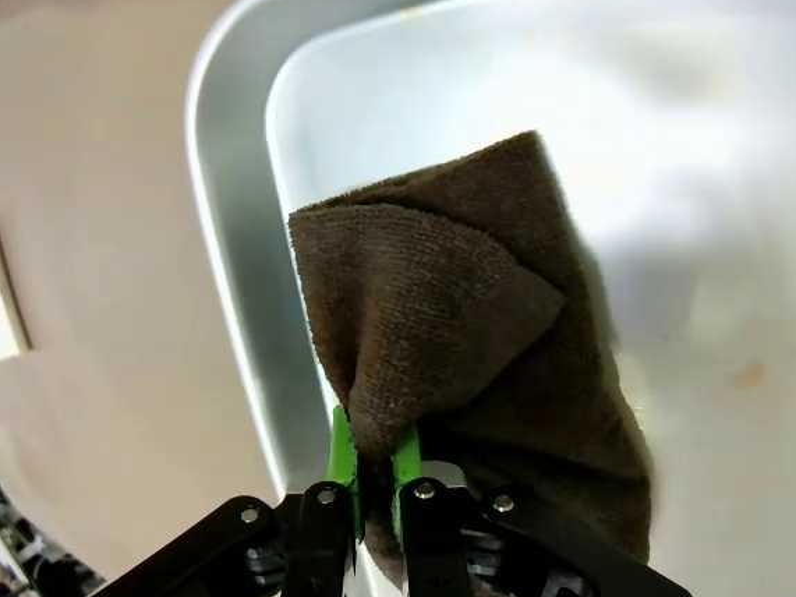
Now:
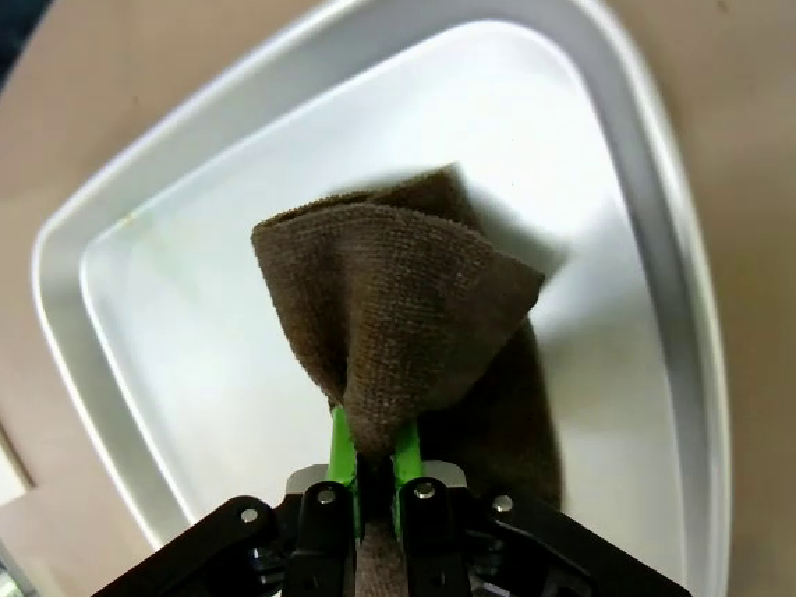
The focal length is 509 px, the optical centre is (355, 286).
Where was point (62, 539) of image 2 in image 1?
[49, 419]
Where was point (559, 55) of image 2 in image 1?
out of view
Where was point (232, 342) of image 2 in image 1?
[603, 225]
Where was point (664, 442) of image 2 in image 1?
out of view
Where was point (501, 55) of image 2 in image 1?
out of view
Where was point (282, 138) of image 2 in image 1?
out of view
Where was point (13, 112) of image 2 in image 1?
out of view
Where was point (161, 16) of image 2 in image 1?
out of view
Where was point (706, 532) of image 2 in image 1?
out of view
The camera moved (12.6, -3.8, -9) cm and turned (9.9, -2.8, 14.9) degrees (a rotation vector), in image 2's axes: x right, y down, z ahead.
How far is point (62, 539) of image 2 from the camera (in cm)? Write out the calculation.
In image 1: (49, 419)
Lens distortion: too large to triangulate
Estimated depth: about 46.1 cm
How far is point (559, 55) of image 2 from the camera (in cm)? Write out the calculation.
In image 1: out of view, so can't triangulate
Estimated depth: about 12.3 cm
